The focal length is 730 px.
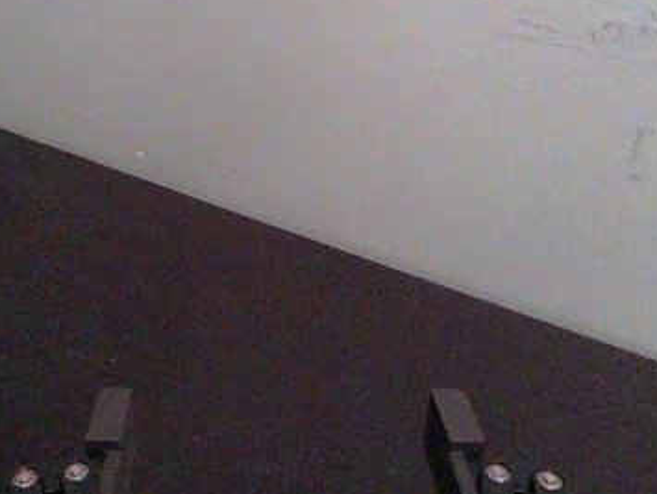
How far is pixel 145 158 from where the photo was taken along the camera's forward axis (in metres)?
0.432

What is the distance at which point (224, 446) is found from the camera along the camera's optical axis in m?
0.297

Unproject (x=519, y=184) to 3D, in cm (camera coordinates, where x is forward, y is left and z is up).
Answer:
(37.7, -9.5, 3.2)

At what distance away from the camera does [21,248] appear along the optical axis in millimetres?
353

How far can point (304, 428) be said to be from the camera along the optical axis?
1.024 ft

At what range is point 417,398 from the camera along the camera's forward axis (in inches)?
13.34

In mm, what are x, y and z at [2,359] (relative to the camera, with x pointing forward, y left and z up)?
(300, 138, -48)

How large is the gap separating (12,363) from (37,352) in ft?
0.040

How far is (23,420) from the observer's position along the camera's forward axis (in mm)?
282

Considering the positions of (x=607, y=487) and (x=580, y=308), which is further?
(x=580, y=308)

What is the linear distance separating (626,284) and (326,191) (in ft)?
0.527

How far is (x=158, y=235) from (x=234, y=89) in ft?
0.295

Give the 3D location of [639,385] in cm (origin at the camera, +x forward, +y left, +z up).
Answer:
(37.6, -14.9, -6.6)

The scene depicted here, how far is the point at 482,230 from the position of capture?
1.299 feet

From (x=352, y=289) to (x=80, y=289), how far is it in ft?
0.451

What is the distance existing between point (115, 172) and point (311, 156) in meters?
0.119

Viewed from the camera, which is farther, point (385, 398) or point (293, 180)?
point (293, 180)

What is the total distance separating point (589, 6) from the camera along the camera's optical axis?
0.324m

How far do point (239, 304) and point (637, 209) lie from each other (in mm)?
198

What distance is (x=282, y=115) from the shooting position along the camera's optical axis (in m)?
0.393

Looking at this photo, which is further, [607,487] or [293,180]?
[293,180]
